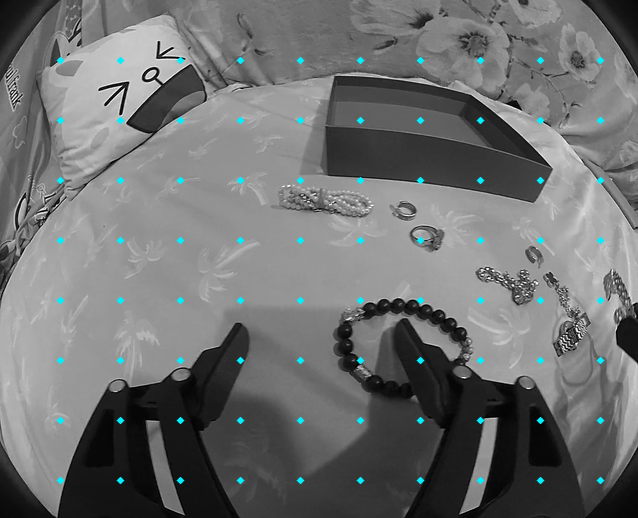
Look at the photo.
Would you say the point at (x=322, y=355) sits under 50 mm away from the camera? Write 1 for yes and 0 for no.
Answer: 0
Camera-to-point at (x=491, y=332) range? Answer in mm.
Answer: 114 mm
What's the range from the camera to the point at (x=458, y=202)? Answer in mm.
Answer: 186 mm
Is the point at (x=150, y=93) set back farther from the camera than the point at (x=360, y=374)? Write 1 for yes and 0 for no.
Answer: 1
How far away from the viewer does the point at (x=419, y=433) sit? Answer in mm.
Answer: 86 mm
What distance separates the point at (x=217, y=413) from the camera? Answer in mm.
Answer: 68 mm
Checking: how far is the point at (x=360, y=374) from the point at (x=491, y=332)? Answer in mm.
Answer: 83 mm
